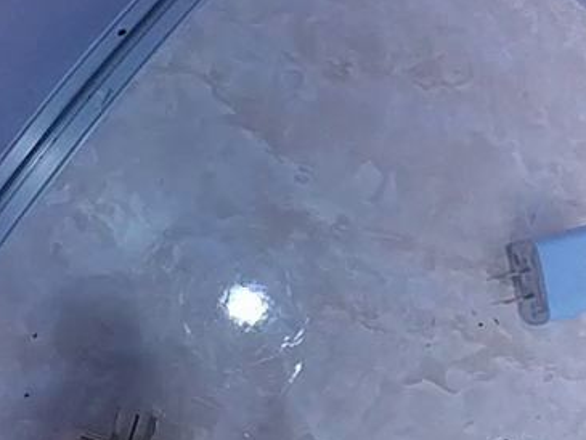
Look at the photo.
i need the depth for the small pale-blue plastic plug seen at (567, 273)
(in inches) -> About 9.9 in
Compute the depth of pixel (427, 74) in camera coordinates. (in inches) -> About 11.2 in
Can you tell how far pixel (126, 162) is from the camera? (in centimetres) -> About 24.6 cm
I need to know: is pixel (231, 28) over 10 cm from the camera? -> Yes
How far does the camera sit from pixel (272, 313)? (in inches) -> About 9.7 in
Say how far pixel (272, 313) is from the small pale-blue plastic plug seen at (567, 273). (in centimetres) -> About 14.2 cm
